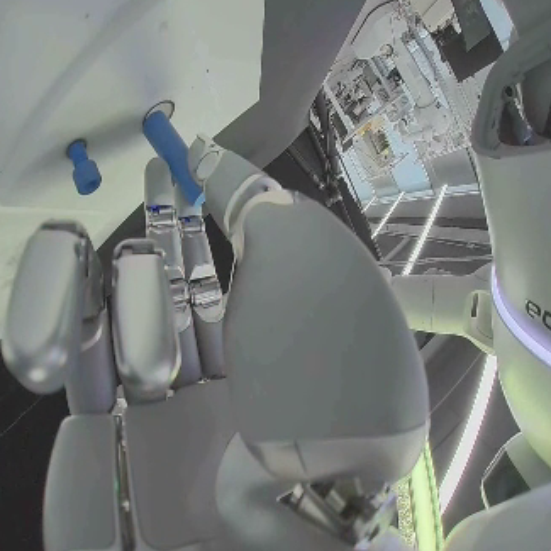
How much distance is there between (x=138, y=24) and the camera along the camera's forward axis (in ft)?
0.18

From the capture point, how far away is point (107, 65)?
0.06 meters

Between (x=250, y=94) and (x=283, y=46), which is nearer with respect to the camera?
(x=283, y=46)

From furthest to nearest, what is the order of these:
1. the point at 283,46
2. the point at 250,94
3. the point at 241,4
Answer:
1. the point at 250,94
2. the point at 283,46
3. the point at 241,4

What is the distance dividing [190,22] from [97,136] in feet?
0.22

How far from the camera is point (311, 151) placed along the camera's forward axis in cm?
68.0

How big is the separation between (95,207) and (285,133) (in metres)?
0.40

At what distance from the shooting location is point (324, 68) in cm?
25.8

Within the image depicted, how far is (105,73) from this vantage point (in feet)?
0.20

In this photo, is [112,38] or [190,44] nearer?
[112,38]

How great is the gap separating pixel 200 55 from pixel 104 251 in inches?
9.29

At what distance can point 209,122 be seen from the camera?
17.4 centimetres

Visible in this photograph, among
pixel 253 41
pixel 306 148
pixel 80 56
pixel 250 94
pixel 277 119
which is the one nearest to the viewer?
pixel 80 56

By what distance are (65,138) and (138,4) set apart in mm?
59

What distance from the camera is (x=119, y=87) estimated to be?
0.07 metres

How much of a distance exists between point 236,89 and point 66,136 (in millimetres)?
134

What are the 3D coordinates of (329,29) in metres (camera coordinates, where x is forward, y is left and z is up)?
(0.171, -0.062, 0.191)

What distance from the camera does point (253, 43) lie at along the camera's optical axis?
121 millimetres

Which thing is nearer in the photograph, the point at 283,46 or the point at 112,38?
the point at 112,38

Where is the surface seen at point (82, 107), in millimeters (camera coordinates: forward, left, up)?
(62, 81, 56)

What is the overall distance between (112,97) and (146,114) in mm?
29

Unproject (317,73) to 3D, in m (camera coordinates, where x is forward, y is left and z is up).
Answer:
(0.263, -0.066, 0.219)

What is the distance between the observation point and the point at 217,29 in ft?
0.29
